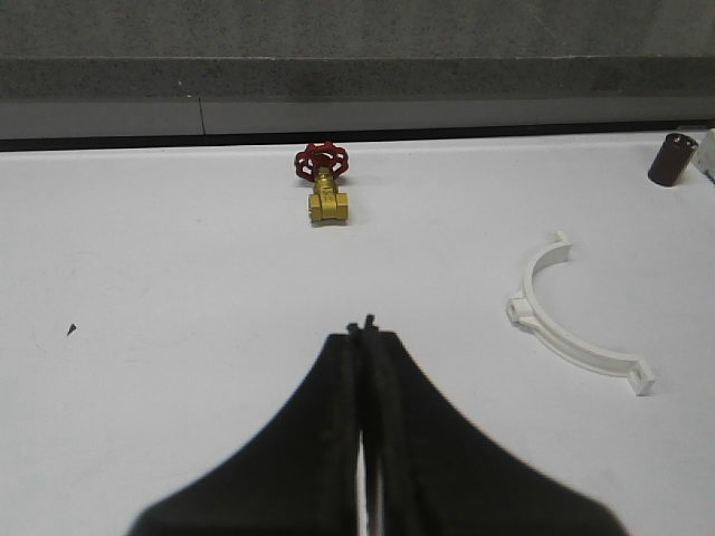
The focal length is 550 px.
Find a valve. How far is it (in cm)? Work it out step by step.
Pixel: (321, 162)
Edges: (319, 144), (325, 219)
Span in the image = sqrt((325 - 319)^2 + (219 - 144)^2) = 75 px
Real span: about 7.2 cm
Distance from the camera = focal length * real span / span in the image = 550 * 7.2 / 75 = 52.8 cm
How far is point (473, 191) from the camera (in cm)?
54.6
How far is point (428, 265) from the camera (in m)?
0.467
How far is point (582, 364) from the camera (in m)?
0.396
